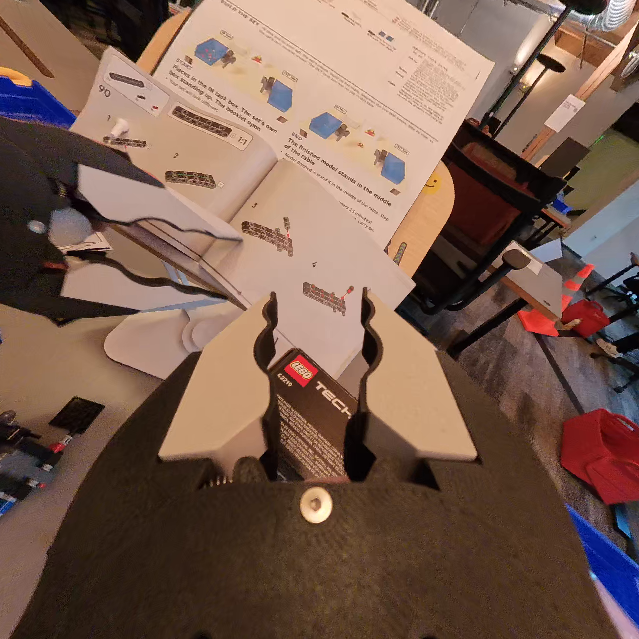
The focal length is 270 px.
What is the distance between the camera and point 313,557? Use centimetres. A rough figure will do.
4 centimetres from the camera.
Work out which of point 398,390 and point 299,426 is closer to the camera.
point 398,390
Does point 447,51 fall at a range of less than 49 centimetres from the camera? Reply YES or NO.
YES
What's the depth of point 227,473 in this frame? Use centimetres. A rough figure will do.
Roughly 7 centimetres from the viewpoint.
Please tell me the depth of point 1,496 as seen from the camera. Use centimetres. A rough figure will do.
20 centimetres or so.
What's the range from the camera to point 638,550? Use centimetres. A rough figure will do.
Roughly 144 centimetres.
